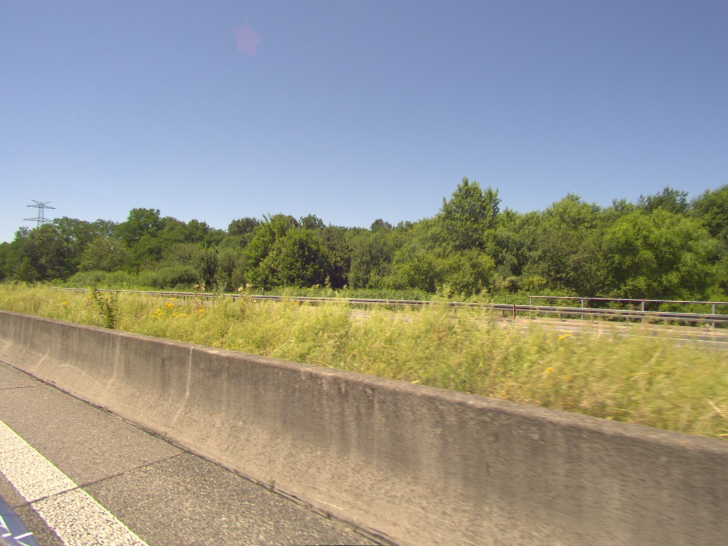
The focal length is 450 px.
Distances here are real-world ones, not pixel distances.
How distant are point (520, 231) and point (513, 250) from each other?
5.74 feet

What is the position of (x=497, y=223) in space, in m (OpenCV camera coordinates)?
(13.69, -4.93, 47.29)

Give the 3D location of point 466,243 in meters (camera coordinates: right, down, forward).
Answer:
(10.10, -2.85, 45.57)

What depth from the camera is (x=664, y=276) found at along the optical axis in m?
34.9

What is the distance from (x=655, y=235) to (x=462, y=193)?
18815mm

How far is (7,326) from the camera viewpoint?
7.98 m

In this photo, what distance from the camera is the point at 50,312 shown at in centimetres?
808

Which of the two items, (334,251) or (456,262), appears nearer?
(456,262)

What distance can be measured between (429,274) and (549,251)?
1279 centimetres

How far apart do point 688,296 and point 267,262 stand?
4338cm

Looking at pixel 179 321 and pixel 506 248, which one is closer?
pixel 179 321

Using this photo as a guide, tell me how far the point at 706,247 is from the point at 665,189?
98.5 ft

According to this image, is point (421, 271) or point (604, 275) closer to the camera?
point (421, 271)

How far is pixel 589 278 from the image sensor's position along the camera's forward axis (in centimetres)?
3676

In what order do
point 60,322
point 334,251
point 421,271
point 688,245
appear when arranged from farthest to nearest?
1. point 334,251
2. point 688,245
3. point 421,271
4. point 60,322

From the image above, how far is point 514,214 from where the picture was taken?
44.2 m

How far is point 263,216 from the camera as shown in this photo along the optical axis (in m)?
61.5

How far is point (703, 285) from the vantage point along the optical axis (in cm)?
3569

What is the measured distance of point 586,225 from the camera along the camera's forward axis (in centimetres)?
4067

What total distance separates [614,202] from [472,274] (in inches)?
1671

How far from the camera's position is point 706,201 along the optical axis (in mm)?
53091

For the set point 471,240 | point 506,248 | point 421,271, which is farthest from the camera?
point 471,240

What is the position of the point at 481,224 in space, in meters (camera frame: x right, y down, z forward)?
(11.69, -4.74, 45.98)
